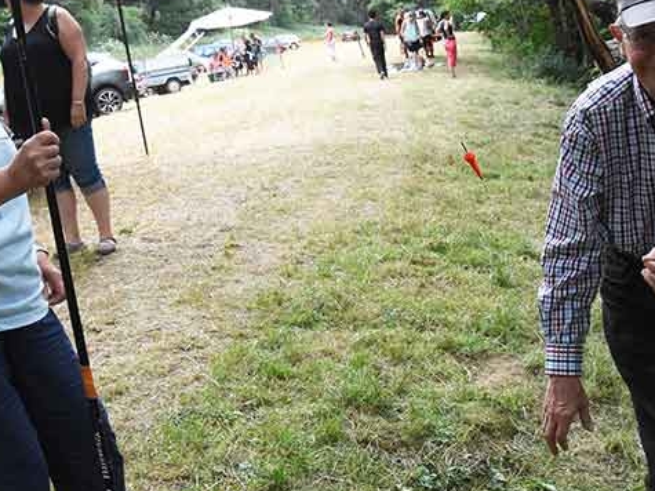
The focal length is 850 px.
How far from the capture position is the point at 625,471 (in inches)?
141

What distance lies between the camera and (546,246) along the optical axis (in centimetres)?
254

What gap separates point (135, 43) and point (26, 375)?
40963mm

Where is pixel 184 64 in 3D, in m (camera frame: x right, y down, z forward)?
(-4.73, -5.97, 28.53)

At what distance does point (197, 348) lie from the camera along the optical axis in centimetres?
488

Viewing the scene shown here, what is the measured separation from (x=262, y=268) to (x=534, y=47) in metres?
18.1

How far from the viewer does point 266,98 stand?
17600mm

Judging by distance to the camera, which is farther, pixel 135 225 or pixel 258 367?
pixel 135 225

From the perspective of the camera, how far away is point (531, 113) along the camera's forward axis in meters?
13.4

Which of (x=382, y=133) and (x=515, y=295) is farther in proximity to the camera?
(x=382, y=133)

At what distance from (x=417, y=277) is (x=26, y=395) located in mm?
3706

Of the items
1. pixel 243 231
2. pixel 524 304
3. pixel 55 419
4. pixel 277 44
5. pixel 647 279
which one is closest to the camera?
pixel 647 279

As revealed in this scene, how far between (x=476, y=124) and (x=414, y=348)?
7731 mm

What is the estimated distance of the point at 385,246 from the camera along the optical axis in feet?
21.2

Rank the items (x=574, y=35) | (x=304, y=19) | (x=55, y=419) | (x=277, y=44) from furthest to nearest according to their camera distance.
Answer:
1. (x=304, y=19)
2. (x=277, y=44)
3. (x=574, y=35)
4. (x=55, y=419)

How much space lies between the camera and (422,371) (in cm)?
448

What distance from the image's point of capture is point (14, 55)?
5777 millimetres

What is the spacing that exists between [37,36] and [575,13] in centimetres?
369

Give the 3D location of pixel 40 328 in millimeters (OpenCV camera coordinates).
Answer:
(-830, 243, 2471)

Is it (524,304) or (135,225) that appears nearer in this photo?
(524,304)

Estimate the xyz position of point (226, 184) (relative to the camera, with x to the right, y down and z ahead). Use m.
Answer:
(-1.04, -0.63, 8.86)

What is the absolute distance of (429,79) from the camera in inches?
749

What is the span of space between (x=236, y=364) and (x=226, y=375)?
138 millimetres
